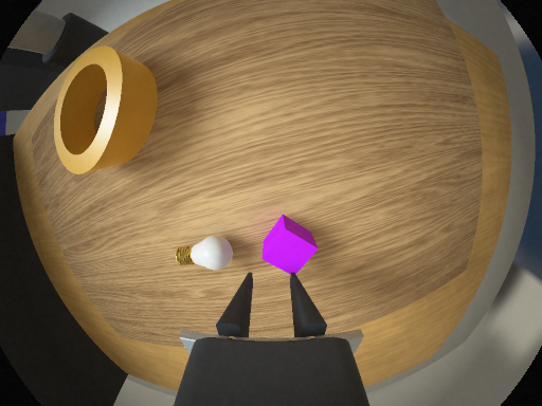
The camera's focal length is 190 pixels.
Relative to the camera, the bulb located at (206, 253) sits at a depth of 5.4 inches.
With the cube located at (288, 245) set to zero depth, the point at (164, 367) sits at 5.2 inches.
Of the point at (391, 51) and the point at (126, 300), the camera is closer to the point at (391, 51).
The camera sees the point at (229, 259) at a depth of 5.7 inches.
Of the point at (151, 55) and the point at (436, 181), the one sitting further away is the point at (436, 181).
